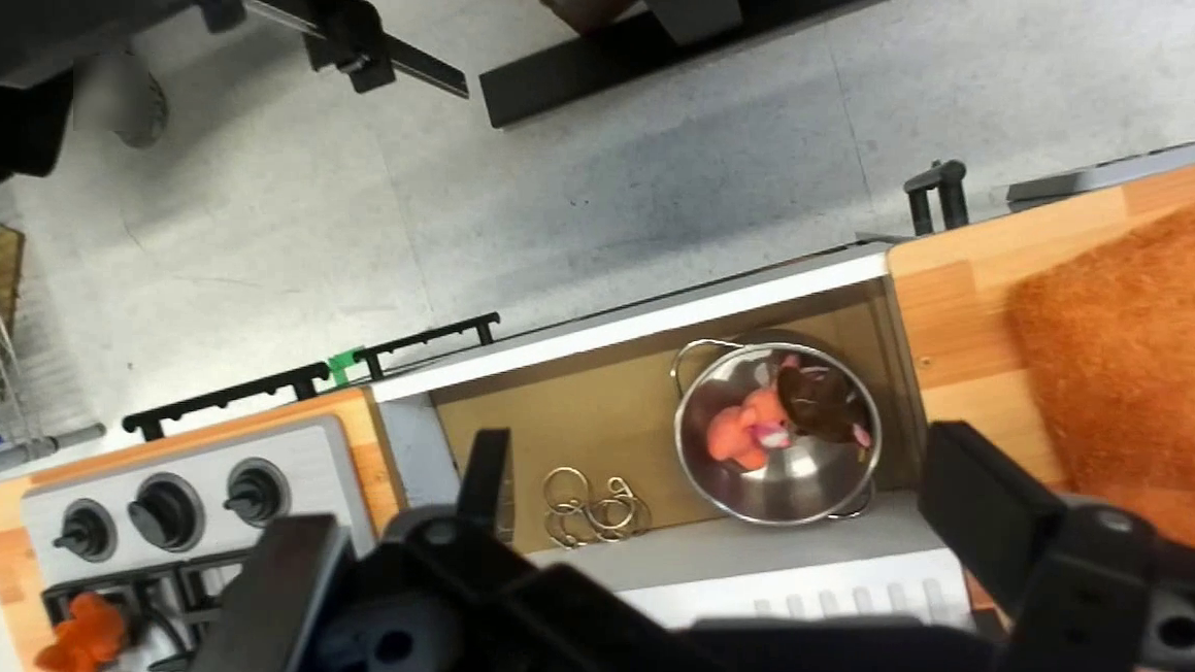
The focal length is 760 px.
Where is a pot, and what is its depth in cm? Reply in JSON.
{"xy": [802, 486], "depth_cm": 48.8}
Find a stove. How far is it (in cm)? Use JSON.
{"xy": [214, 541], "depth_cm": 52.2}
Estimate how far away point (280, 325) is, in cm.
118.3
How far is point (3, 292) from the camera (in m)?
1.318
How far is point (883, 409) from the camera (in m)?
0.473
